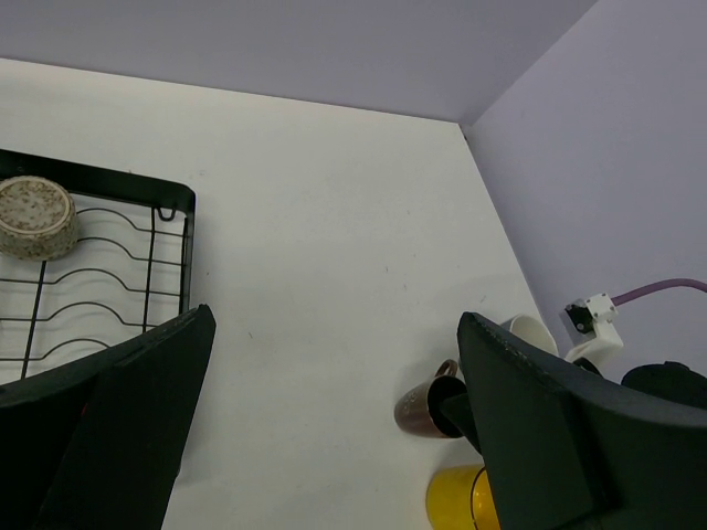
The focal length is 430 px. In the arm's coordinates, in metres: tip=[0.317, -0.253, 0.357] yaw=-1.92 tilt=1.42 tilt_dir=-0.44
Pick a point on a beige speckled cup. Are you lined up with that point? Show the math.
Beige speckled cup: pixel (33, 218)
Going straight down, the gripper lands at: (174, 440)
Offset right in the picture ≈ -0.161 m
Offset up in the picture ≈ 0.162 m
Picture right, in the arm's axes = (cos(yaw), sin(yaw)) = (cos(-1.92), sin(-1.92)) = (-0.342, -0.940)
Picture up, in the arm's axes = (-sin(yaw), cos(yaw)) = (0.940, -0.342)
Move = offset right × picture right + offset up × picture up = -0.161 × (-0.342, -0.940) + 0.162 × (0.940, -0.342) = (0.207, 0.096) m
Target = tip + move = (0.317, -0.253) + (0.207, 0.096) = (0.524, -0.157) m
Length of the move = √(0.207² + 0.096²) = 0.228 m
Lined up (within 0.02 m)? 0.228 ≥ 0.02, so no
